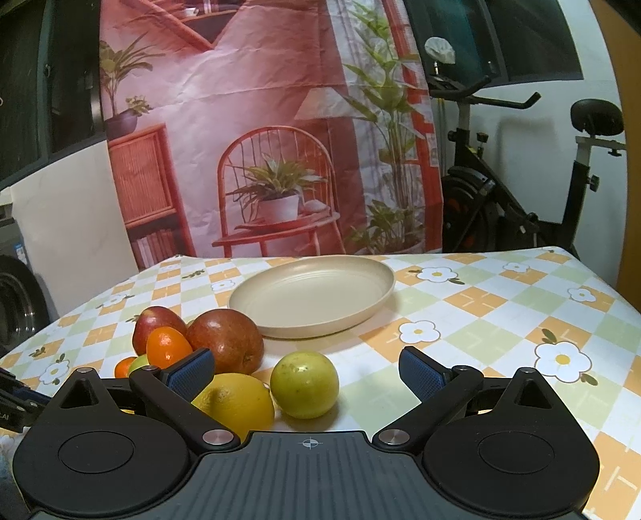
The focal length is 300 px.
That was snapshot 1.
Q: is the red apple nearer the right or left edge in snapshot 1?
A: left
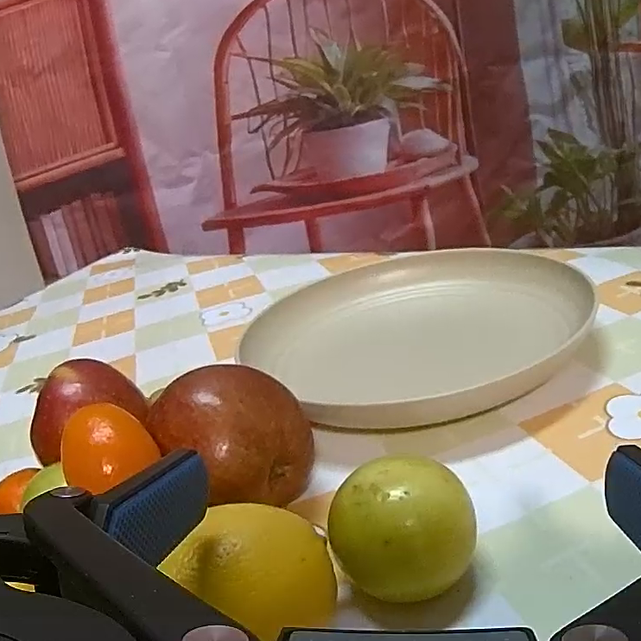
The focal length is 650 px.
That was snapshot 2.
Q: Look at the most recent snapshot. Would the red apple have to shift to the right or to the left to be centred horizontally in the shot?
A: right
